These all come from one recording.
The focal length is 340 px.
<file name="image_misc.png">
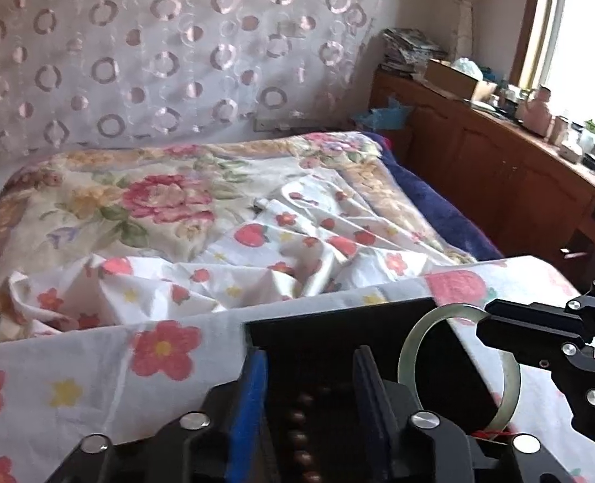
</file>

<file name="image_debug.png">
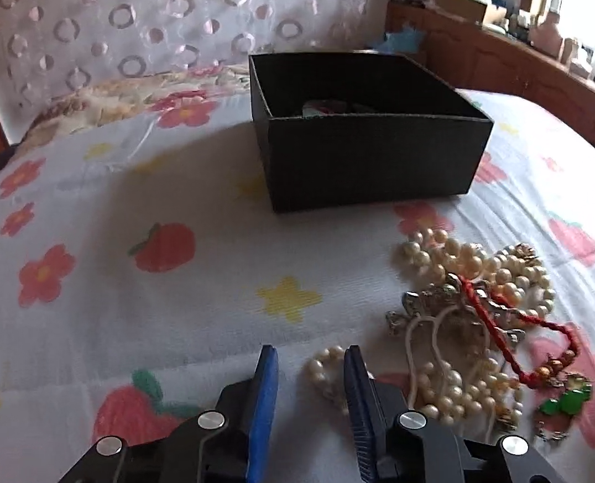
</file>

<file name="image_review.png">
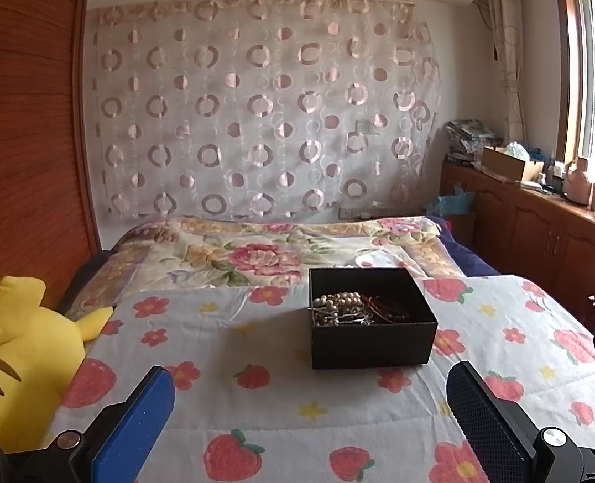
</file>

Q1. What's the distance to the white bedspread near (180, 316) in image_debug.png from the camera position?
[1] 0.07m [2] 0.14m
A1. 2

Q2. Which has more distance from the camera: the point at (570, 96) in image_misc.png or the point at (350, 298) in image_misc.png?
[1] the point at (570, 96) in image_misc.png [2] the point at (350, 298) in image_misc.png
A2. 1

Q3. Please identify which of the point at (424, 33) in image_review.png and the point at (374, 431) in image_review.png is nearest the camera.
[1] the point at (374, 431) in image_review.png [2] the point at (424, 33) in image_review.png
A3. 1

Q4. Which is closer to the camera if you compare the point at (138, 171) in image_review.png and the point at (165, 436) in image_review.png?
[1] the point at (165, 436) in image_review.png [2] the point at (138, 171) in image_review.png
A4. 1

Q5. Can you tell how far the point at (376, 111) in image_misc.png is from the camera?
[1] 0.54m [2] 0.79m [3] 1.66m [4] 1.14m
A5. 3

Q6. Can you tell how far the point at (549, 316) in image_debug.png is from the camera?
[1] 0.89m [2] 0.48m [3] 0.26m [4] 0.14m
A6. 4

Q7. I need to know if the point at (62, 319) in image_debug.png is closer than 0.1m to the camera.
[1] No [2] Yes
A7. 1

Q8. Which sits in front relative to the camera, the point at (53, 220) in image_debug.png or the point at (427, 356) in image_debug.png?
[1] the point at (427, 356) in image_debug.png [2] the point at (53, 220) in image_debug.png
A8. 1

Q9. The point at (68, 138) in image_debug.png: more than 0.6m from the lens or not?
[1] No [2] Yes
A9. 1

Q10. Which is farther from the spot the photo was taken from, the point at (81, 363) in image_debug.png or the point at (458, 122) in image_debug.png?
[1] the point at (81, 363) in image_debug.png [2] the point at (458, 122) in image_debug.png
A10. 2

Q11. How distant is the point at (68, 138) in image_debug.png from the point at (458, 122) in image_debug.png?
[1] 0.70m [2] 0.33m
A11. 2

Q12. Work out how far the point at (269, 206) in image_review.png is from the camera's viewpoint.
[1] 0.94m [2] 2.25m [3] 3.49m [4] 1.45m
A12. 2

